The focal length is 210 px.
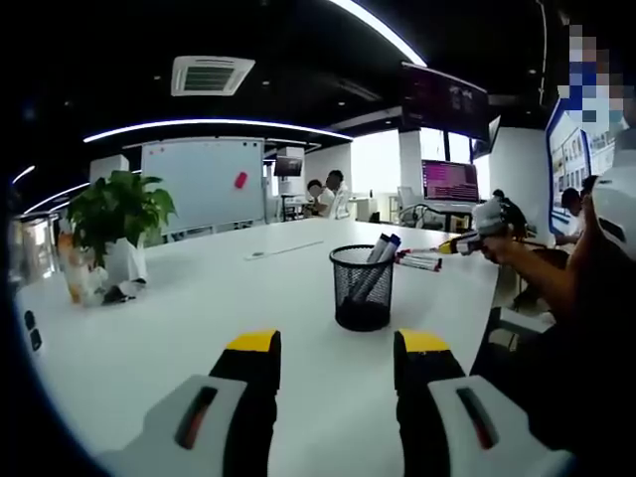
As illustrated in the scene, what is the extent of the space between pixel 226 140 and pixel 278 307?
134.0 centimetres

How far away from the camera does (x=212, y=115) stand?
3.040 metres

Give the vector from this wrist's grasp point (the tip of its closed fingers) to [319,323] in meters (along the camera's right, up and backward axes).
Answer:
(-0.014, -0.069, -0.164)

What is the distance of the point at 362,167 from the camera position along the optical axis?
558.6cm

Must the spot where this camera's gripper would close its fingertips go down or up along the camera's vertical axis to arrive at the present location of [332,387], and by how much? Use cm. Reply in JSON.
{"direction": "down", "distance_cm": 9.6}

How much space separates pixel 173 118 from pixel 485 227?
4430 mm

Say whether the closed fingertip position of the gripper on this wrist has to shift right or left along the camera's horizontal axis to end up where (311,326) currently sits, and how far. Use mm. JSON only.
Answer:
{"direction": "left", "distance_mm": 25}

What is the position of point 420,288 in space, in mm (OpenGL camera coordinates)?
(174, -92, -373)

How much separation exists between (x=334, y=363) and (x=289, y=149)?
7036mm

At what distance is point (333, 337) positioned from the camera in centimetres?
25.7

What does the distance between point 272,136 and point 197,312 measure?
609.9 cm

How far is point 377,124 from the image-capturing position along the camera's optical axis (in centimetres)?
487.2

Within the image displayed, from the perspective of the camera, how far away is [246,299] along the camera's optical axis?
0.356 m

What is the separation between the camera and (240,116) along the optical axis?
3.492 metres

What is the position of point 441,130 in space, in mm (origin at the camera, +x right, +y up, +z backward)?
(575, 575, -872)

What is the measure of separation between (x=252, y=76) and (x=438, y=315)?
337.7 cm

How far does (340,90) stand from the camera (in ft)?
9.987

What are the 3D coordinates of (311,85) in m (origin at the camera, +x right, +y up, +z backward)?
(-0.327, 2.587, -2.788)

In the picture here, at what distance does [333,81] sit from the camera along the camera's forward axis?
2.700m

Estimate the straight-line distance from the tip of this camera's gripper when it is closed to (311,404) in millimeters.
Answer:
108

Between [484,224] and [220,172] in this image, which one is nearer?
[484,224]

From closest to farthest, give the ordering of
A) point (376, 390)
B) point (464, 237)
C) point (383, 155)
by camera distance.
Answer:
point (376, 390)
point (464, 237)
point (383, 155)

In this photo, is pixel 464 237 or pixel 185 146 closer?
pixel 464 237

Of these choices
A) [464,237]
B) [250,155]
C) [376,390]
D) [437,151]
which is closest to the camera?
[376,390]

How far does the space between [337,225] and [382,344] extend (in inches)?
36.40

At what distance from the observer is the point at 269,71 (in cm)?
213.9
